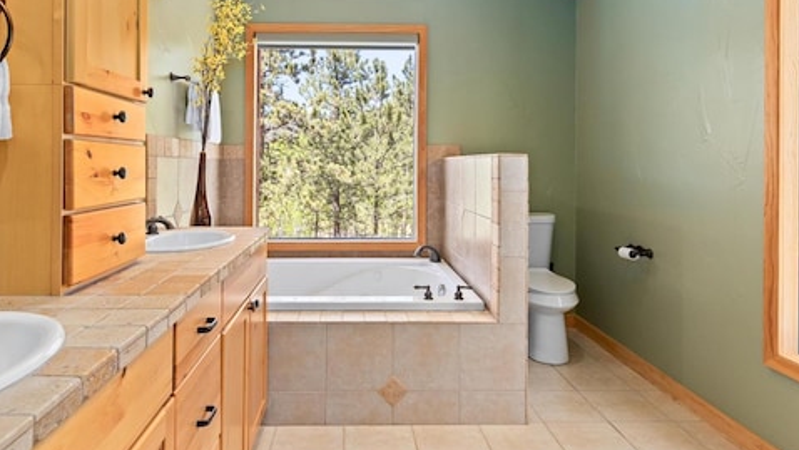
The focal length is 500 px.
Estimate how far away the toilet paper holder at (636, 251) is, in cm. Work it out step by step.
Edge pixels: (615, 252), (654, 252)
Real span ≈ 19.8 cm
Span in pixels = 654 − 615 = 39 px
Depth = focal length × real span / span in pixels = 500 × 19.8 / 39 = 253.8 cm
